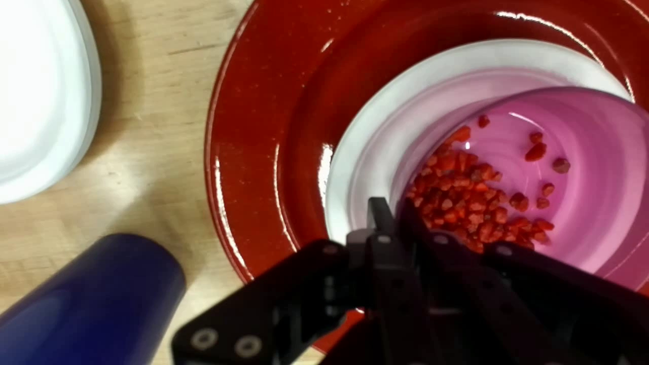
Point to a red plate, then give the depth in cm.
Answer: (258, 127), 17 cm
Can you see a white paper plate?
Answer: yes
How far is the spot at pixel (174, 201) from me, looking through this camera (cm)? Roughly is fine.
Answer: 21
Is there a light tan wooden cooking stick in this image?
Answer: no
